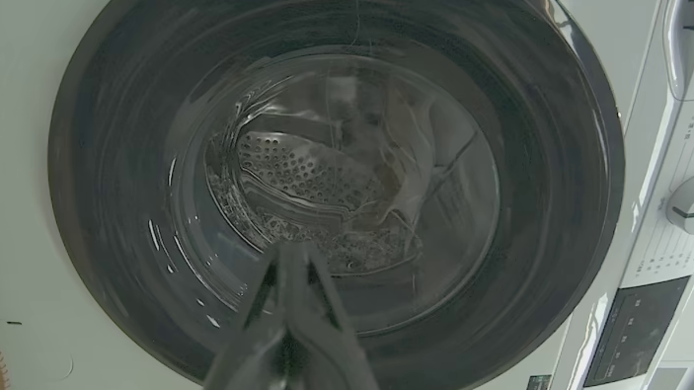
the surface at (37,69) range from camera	15.0 inches
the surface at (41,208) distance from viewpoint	17.2 inches
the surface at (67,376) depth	21.7 inches
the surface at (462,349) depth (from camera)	19.5 inches
